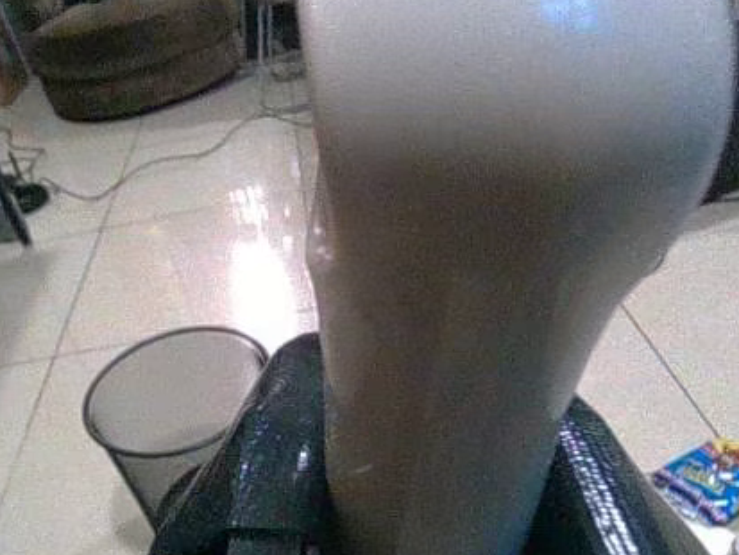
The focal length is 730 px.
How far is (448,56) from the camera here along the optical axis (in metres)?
0.055

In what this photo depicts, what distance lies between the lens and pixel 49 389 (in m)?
1.279

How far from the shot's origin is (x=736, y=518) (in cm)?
89.2

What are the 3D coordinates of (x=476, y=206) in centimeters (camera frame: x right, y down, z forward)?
(0.8, -0.5, 5.8)

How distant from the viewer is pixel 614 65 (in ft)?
0.183

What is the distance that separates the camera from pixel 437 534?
5.9cm

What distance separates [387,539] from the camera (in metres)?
0.060

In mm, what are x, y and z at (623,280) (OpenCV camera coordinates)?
(23, 0, 66)

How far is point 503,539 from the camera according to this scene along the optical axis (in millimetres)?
61

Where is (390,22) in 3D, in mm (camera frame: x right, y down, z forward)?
(2, -19, 57)

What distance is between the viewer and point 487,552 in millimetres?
61

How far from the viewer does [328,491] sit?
0.201ft
